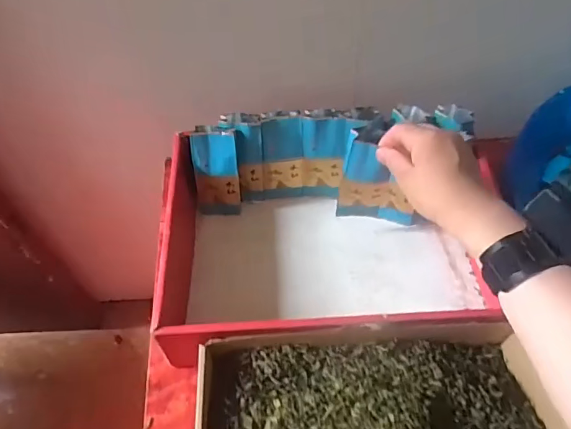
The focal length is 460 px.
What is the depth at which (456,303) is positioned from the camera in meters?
0.558

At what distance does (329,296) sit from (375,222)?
4.89 inches

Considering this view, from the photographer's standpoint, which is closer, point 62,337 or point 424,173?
point 424,173

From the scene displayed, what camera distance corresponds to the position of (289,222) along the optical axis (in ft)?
2.060

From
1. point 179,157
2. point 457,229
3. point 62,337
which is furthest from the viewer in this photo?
point 62,337

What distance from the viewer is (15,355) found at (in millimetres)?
1130

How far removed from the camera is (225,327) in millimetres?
466

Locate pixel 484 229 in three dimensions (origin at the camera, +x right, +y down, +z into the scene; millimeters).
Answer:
(165, 12, 384)

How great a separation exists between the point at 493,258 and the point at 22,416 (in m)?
1.215

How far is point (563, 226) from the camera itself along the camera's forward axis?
0.342 metres

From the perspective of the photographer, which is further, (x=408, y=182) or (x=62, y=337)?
(x=62, y=337)

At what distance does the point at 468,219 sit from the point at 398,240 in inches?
8.46

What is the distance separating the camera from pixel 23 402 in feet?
3.778

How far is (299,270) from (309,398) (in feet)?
0.621

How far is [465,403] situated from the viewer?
0.430 m

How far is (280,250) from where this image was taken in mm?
613

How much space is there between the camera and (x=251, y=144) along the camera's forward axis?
1.962 ft

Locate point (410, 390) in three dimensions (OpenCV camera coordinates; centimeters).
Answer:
(11.5, 16.1, 42.6)

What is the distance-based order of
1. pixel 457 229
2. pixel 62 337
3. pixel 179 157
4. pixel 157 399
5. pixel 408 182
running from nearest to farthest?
pixel 457 229
pixel 408 182
pixel 157 399
pixel 179 157
pixel 62 337

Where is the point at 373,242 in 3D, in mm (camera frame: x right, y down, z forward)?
(116, 36, 609)

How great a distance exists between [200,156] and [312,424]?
1.114ft

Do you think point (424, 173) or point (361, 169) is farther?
point (361, 169)

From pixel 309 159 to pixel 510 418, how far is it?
370 millimetres
